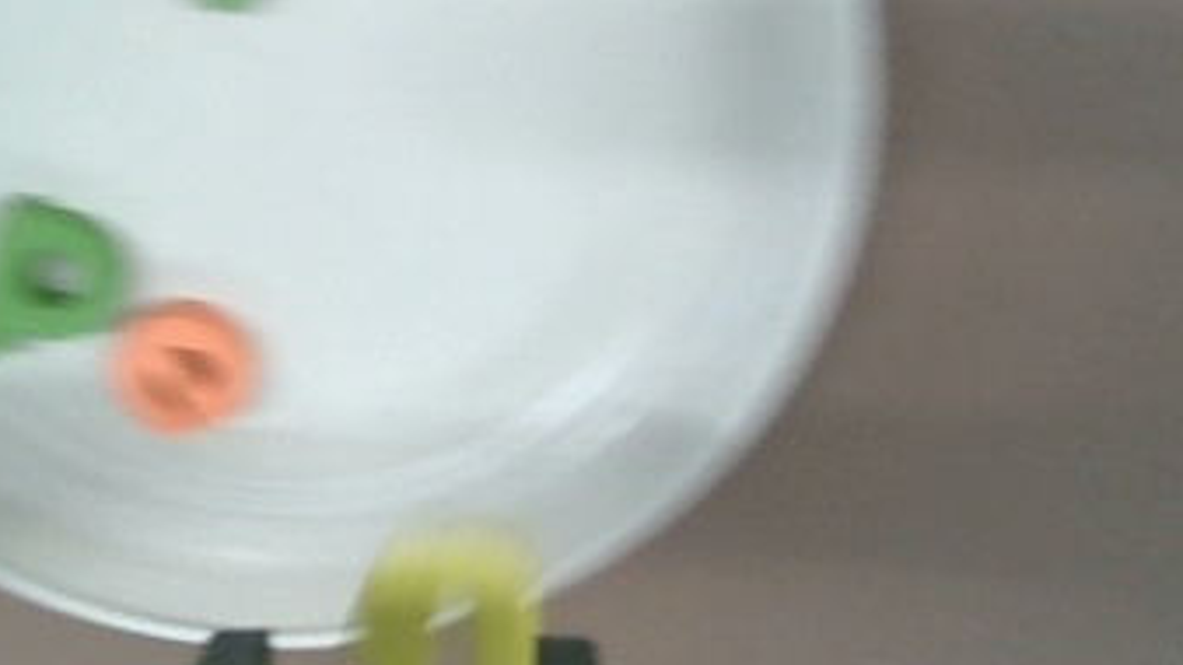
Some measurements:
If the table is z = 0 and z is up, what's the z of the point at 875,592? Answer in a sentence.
Measured up from the table, the point at 875,592 is at 0.0 centimetres.

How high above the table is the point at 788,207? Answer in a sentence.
Measured up from the table, the point at 788,207 is at 1.6 centimetres.

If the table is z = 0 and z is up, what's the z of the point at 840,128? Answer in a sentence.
Relative to the table, the height of the point at 840,128 is 2.0 centimetres.

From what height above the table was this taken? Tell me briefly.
The camera is 23.8 centimetres above the table.

